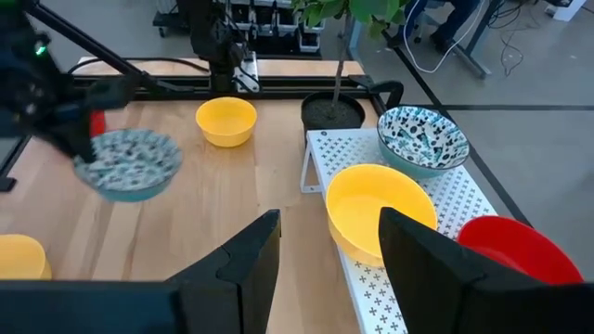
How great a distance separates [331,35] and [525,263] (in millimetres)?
2889

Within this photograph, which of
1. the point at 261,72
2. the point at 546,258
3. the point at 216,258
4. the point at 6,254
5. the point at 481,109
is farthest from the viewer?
the point at 481,109

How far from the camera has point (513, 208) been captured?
5.442 feet

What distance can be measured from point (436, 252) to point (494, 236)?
329 millimetres

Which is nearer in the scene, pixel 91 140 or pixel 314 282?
pixel 91 140

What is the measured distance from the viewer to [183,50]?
2427 millimetres

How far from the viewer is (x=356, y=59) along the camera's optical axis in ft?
8.654

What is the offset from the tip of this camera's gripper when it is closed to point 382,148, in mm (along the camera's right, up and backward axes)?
(96, 44, -272)

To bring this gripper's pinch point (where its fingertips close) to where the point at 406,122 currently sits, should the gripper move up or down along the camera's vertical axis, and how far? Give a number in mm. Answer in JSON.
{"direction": "up", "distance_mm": 85}

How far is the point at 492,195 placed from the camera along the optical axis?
171.3 centimetres

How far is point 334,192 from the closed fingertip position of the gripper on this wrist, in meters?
0.235

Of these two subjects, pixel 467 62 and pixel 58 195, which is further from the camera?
pixel 467 62

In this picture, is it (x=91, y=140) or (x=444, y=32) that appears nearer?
(x=91, y=140)

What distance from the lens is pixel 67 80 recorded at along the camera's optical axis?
307 millimetres

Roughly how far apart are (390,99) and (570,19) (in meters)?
4.904

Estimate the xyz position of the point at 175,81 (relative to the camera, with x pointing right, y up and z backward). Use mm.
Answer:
(-292, 210, -712)

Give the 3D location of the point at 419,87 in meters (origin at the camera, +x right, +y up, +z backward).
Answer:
(0.988, 0.665, -2.439)

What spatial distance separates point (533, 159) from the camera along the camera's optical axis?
1965 millimetres

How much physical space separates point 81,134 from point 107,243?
193mm

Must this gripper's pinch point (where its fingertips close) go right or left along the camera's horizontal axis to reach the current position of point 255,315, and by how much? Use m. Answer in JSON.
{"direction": "left", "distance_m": 0.021}

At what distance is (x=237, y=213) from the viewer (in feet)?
1.664

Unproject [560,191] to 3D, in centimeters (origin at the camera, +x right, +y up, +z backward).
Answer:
(156.6, -13.4, -178.3)

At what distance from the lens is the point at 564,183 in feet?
6.025

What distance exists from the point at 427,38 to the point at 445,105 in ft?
3.941

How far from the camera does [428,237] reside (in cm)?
8.0

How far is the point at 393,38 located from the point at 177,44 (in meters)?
1.998

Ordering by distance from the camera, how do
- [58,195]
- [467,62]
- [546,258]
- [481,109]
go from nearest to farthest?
[546,258]
[58,195]
[481,109]
[467,62]
